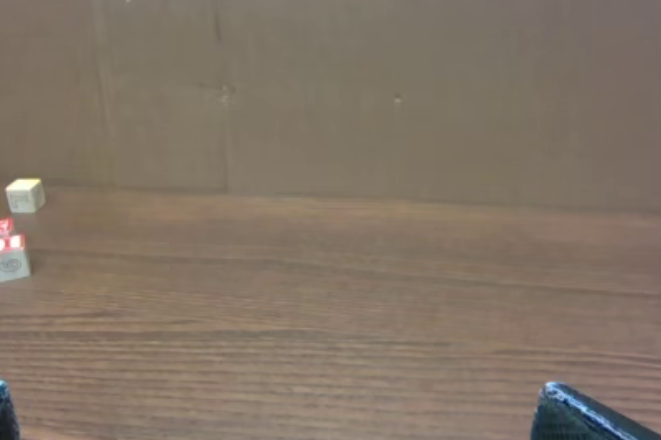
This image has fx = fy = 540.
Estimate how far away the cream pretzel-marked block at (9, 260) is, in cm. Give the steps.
True span ≈ 3.9 cm
Edge pixels: (6, 237), (12, 280)
Apparent span = sqrt((12 - 6)^2 + (280 - 237)^2) = 43 px
Distance from the camera = focal length * true span / apparent span = 540 * 3.9 / 43 = 49.0 cm
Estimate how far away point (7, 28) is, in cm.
61.8
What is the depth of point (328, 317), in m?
0.425
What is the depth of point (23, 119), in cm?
66.8
